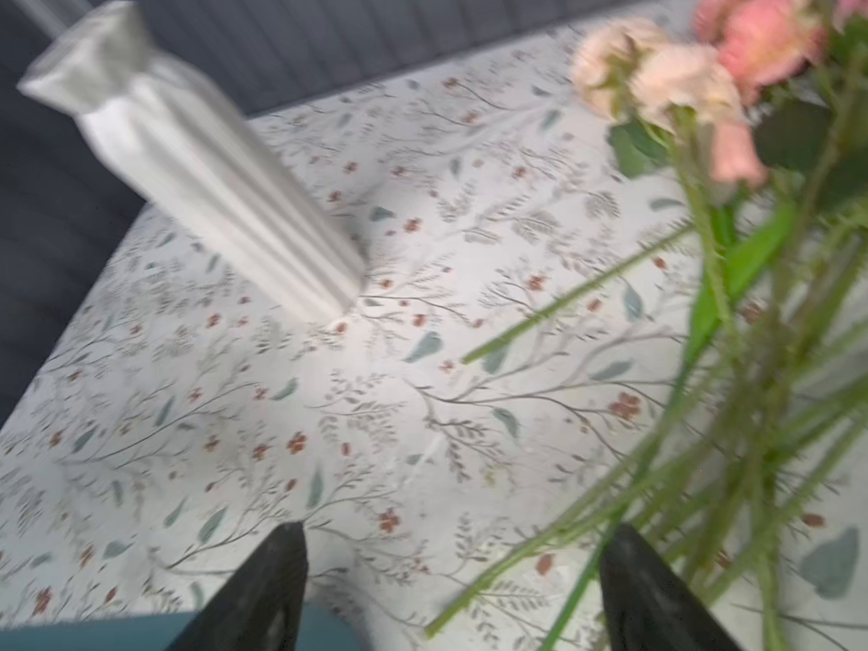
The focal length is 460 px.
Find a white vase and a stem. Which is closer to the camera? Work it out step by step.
White vase: pixel (170, 134), depth ≈ 27.1 cm
Stem: pixel (677, 234), depth ≈ 31.3 cm
Comparison: 27.1 < 31.3
Closer to the camera: white vase
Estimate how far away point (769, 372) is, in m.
0.246
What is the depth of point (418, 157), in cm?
48.3
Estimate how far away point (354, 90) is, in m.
0.613
